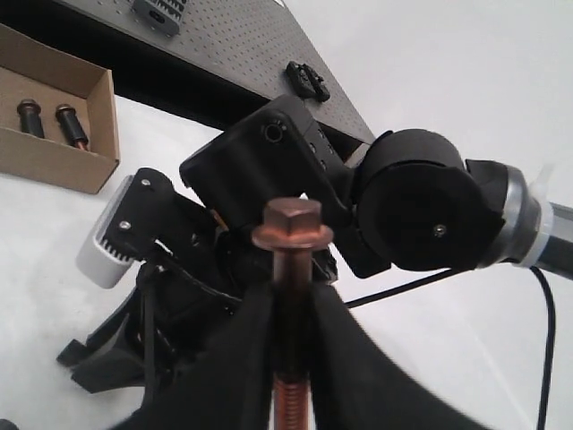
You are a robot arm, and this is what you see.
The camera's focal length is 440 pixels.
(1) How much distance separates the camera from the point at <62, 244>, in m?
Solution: About 0.378 m
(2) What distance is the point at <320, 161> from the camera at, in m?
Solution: About 0.242 m
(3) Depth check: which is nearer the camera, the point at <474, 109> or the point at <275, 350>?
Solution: The point at <275, 350>
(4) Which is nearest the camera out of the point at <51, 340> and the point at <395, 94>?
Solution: The point at <51, 340>
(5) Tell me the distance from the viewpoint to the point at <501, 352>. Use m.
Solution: About 0.779 m
